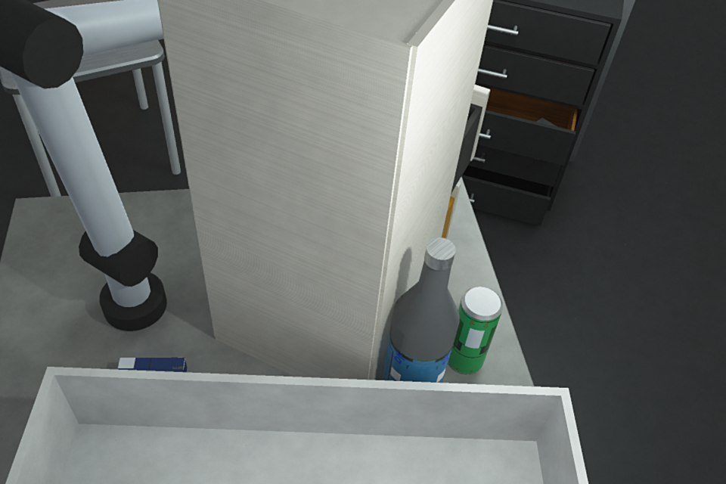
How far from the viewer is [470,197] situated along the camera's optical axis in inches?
88.20

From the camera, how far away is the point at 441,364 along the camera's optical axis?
81.5 centimetres

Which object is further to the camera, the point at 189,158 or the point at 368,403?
the point at 368,403

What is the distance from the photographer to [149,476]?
0.837m

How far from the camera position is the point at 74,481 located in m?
0.828

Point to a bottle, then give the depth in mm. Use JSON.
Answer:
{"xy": [424, 321], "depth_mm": 759}

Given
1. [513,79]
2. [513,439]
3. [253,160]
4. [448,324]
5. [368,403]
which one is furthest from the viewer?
[513,79]

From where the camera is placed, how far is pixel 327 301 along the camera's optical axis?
787 millimetres

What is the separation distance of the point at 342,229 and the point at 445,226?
0.390m

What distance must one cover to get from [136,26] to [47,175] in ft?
4.876

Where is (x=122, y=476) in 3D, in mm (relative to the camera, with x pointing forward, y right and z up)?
(836, -288, -279)

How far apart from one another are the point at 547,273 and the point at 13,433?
1.635 meters

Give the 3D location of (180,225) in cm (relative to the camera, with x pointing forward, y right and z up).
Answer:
(111.1, -29.0, 2.6)

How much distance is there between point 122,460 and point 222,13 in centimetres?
55.9

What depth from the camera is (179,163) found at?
237.7 centimetres

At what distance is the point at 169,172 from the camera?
2.346 m

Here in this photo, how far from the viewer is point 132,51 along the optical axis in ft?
6.578

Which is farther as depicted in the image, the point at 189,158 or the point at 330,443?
the point at 330,443
